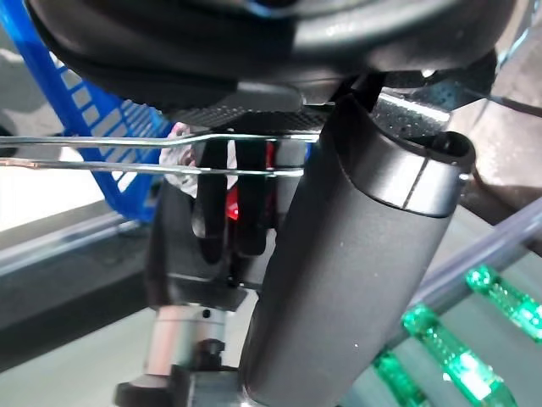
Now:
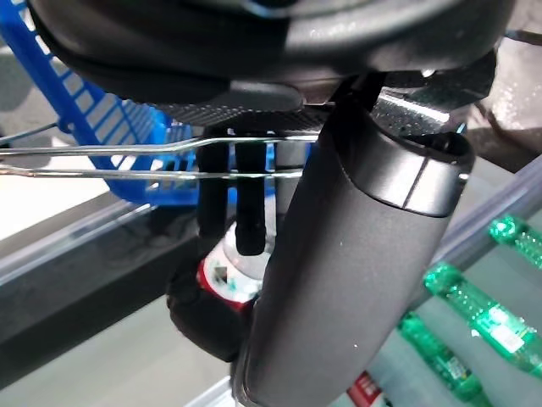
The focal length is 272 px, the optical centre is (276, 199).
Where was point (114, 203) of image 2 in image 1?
[111, 211]
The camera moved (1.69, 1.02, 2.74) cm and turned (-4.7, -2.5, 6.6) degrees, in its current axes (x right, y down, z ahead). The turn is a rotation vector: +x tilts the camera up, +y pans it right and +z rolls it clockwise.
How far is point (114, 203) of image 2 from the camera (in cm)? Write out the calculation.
Same point in image 1: (111, 211)
Lens distortion: small
With the camera's turn undone = (111, 211) rotated by (4.7, 2.5, -6.6) degrees = (128, 206)
Disparity in x = 128 - 114 = 14 px
Pixels from centre = 128 - 276 = -148 px
Depth = (focal length * move right - pixels from centre * move ahead) / disparity = (272 * 1.69 - (-148) * 2.74) / 14 = (459.68 - (-405.52)) / 14 = 865.2 / 14 = 61.8 cm
